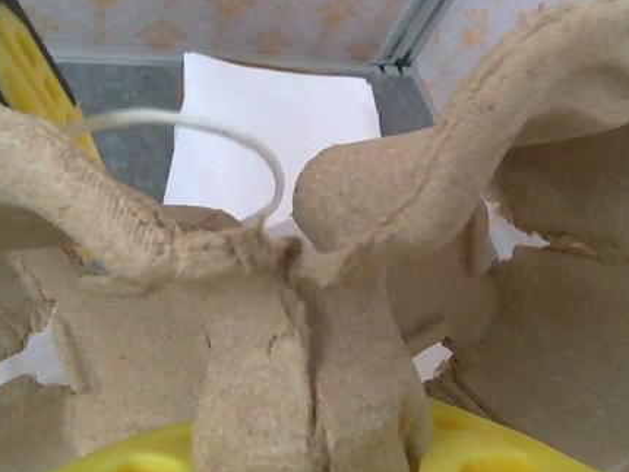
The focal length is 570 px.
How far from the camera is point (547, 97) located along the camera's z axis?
0.06 meters

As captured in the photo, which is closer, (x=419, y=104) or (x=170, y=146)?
(x=170, y=146)

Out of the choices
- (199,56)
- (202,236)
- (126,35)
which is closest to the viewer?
(202,236)

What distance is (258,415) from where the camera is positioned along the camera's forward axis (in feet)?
0.21

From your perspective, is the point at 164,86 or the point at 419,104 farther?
the point at 419,104

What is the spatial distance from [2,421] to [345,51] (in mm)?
746

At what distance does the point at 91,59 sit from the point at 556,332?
0.59 metres

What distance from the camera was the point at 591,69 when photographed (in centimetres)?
6.6

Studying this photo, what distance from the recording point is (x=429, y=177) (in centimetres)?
6.3

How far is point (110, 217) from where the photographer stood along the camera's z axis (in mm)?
59

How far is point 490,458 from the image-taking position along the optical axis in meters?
0.07

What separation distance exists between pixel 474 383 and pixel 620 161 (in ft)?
0.18

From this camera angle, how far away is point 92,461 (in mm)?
71

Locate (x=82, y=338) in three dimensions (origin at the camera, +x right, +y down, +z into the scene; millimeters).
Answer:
(-49, 21, 121)

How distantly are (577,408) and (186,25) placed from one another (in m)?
0.66

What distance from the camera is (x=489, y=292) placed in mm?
125

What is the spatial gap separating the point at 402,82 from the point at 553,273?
67.3cm

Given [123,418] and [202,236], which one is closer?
[202,236]

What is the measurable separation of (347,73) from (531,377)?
0.68 m

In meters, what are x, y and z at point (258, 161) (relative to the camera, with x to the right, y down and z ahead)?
(-0.051, -0.068, 0.521)

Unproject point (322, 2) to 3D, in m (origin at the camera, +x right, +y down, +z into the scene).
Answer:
(0.010, -0.294, 0.706)

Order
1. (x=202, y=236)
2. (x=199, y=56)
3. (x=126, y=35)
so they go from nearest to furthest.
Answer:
(x=202, y=236) < (x=199, y=56) < (x=126, y=35)

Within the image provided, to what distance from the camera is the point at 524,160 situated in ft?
0.36
